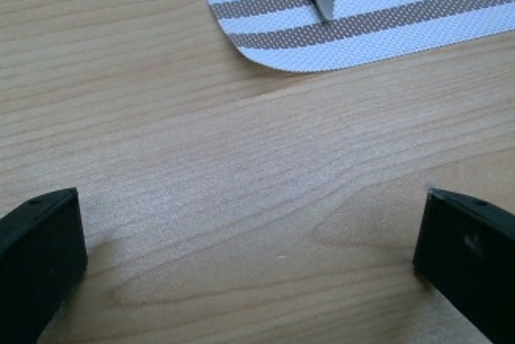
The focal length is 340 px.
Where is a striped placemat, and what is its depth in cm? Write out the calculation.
Position in the image: (383, 33)
Endpoints: (225, 32), (503, 32)
Size in the image = 503 - 225 = 278 px
Actual size: about 11.2 cm
Depth = focal length * actual size / size in the image = 340 * 11.2 / 278 = 13.7 cm
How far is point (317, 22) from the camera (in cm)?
13.8
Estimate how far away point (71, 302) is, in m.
0.091
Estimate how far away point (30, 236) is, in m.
0.065
